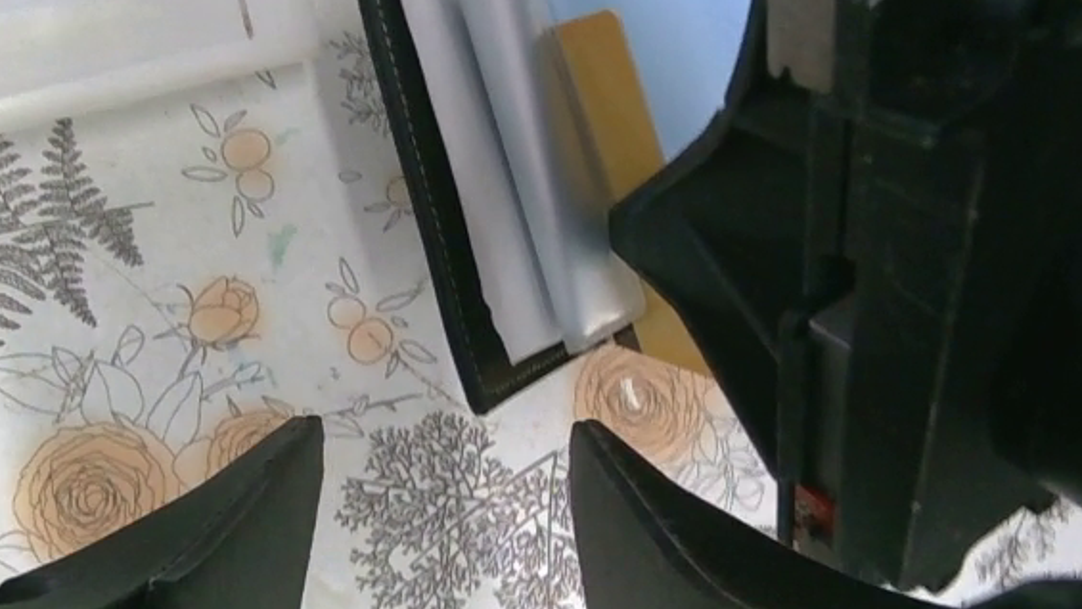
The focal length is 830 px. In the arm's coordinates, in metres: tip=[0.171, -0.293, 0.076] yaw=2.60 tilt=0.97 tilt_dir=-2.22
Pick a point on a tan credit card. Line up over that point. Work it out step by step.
Tan credit card: pixel (600, 62)
Going straight down, the gripper lands at: (406, 426)
Error right in the picture ≈ 0.031 m
Error up in the picture ≈ 0.075 m
Picture right, in the arm's axes = (cos(yaw), sin(yaw)) = (cos(2.60), sin(2.60)) = (-0.857, 0.516)
Picture up, in the arm's axes = (-sin(yaw), cos(yaw)) = (-0.516, -0.857)
Move = error right × picture right + error up × picture up = 0.031 × (-0.857, 0.516) + 0.075 × (-0.516, -0.857) = (-0.065, -0.048) m
Goal = tip + move = (0.171, -0.293) + (-0.065, -0.048) = (0.106, -0.341) m
Length of the move = √((-0.065)² + (-0.048)²) = 0.081 m
Lined up before the move (within 0.02 m)? 0.081 ≥ 0.02, so no
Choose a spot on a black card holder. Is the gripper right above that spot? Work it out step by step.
Black card holder: pixel (493, 378)
Going straight down, the gripper lands at: (406, 426)
Error right in the picture ≈ 0.012 m
Error up in the picture ≈ 0.012 m
Picture right, in the arm's axes = (cos(yaw), sin(yaw)) = (cos(2.60), sin(2.60)) = (-0.857, 0.516)
Picture up, in the arm's axes = (-sin(yaw), cos(yaw)) = (-0.516, -0.857)
Move = error right × picture right + error up × picture up = 0.012 × (-0.857, 0.516) + 0.012 × (-0.516, -0.857) = (-0.016, -0.004) m
Goal = tip + move = (0.171, -0.293) + (-0.016, -0.004) = (0.155, -0.297) m
Length of the move = √((-0.016)² + (-0.004)²) = 0.016 m
Lined up (within 0.02 m)? 0.016 < 0.02, so yes
